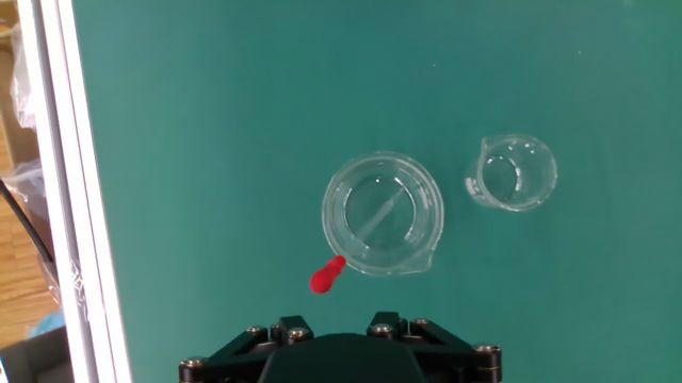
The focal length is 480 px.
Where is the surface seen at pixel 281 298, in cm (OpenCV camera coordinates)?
(-6.0, 9.4, 45.3)

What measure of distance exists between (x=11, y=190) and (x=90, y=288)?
54.6cm

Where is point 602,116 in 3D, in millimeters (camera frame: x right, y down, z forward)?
(233, -74, 437)

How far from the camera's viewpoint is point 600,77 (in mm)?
438

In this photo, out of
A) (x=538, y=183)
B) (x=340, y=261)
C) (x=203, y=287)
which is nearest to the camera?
(x=340, y=261)

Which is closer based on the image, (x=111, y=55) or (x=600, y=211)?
(x=600, y=211)

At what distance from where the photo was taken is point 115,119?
0.467 meters

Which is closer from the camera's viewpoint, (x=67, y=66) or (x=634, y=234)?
(x=634, y=234)

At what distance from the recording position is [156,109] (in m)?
0.465

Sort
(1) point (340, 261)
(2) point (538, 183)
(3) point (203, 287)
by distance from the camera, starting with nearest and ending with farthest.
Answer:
(1) point (340, 261), (2) point (538, 183), (3) point (203, 287)

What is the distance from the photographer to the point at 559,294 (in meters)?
0.436

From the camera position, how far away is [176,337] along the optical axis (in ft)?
1.504

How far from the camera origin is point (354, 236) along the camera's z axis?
447 millimetres

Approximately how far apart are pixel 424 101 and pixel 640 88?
19.3 cm

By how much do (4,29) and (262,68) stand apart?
0.736m

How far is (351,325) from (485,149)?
0.654 ft

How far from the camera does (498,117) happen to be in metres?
0.443

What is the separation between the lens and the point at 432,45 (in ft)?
1.474

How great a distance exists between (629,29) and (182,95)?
1.372ft

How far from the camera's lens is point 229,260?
45.7 centimetres

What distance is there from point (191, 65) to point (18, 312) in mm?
1214

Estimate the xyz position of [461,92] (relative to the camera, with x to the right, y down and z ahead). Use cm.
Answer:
(10.8, -9.9, 44.6)

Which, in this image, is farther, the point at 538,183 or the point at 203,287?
the point at 203,287
